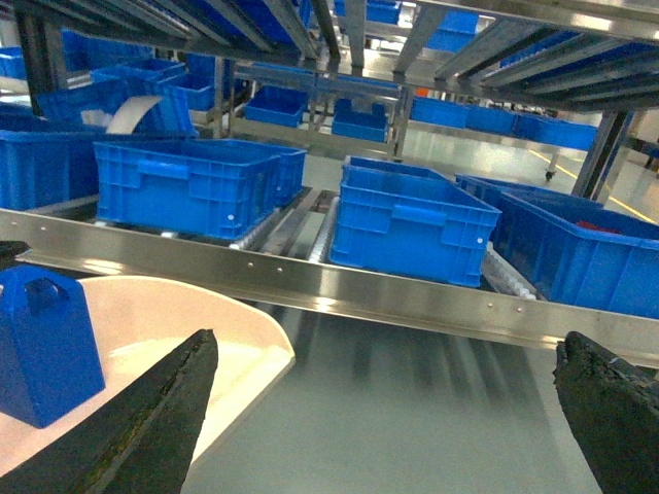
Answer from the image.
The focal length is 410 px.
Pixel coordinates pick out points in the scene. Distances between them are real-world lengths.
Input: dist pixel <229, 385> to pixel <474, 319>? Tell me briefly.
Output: Just about 23.8 inches.
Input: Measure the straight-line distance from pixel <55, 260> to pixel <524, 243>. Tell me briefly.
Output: Roughly 40.1 inches.
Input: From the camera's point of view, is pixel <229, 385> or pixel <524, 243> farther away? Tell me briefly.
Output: Pixel <524, 243>.
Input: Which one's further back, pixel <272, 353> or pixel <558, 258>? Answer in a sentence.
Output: Pixel <558, 258> is further away.
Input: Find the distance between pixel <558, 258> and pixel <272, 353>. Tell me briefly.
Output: Around 28.7 inches, point to point.
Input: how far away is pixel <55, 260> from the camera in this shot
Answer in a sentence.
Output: It's roughly 30.3 inches from the lens.
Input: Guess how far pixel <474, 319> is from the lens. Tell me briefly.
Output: 30.8 inches from the camera.
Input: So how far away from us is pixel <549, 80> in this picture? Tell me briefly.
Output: 45.1 inches or so.
